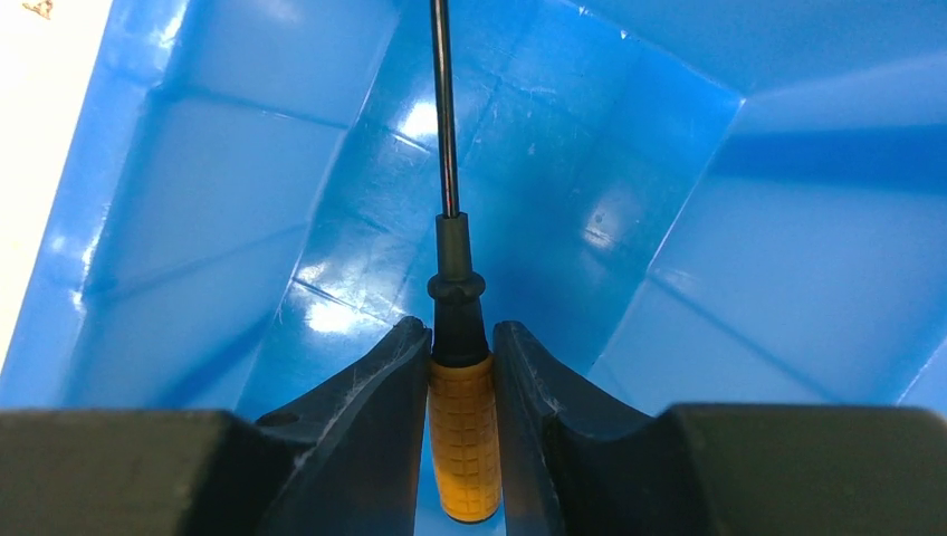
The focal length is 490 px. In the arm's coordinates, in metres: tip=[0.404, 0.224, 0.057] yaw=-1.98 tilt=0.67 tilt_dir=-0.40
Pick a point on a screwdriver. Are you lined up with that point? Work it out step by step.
Screwdriver: at (461, 404)
Where the gripper would land if lowered vertically: (459, 326)
Gap right in the image ≈ 0.001 m
Gap up in the image ≈ -0.017 m
Image right, in the arm's axes = (cos(yaw), sin(yaw)) = (cos(-1.98), sin(-1.98)) = (-0.398, -0.917)
Image up, in the arm's axes = (-sin(yaw), cos(yaw)) = (0.917, -0.398)
Move = gap right * image right + gap up * image up = 0.001 * (-0.398, -0.917) + (-0.017) * (0.917, -0.398) = (-0.016, 0.006) m
Goal = tip + move = (0.404, 0.224) + (-0.016, 0.006) = (0.388, 0.230) m
Length of the move = sqrt((-0.016)^2 + 0.006^2) = 0.017 m
Lined up (within 0.02 m)? 0.017 < 0.02, so yes
